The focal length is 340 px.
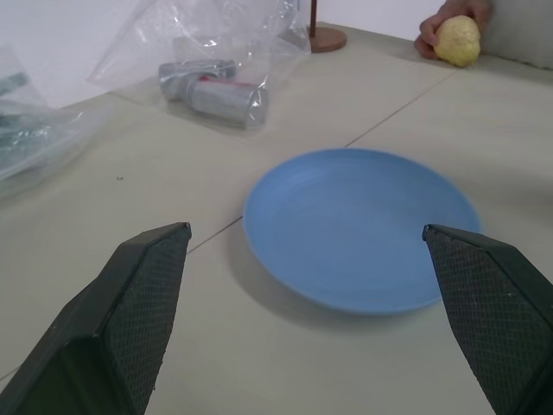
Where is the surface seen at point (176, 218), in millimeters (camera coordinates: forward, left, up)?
(309, 91, -8)

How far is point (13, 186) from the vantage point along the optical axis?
346mm

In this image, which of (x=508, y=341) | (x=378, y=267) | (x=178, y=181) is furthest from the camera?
(x=178, y=181)

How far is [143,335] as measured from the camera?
0.069m

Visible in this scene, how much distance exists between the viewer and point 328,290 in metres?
0.237

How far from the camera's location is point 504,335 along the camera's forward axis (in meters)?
0.068

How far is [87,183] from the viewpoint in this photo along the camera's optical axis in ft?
1.185

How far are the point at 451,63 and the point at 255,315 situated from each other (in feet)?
1.942

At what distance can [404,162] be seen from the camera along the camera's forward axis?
1.086 ft

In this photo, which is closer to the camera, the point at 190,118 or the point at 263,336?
the point at 263,336

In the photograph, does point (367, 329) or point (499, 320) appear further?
point (367, 329)

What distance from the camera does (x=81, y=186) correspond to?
359 millimetres

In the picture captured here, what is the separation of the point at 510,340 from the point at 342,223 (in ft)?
0.750

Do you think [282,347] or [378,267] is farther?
[378,267]

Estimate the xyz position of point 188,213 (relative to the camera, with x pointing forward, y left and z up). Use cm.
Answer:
(31.4, 8.1, -0.4)

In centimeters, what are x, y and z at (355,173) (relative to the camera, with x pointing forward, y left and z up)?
(34.0, -7.8, 3.6)

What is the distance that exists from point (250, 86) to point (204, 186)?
0.161 metres

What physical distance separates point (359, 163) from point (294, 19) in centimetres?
31.2

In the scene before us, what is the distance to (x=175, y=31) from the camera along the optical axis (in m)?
0.526

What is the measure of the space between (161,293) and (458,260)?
2.84 inches

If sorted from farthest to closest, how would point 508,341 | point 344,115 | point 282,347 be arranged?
point 344,115 > point 282,347 > point 508,341

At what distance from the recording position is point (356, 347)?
209 millimetres

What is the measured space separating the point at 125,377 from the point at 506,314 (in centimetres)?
7.4
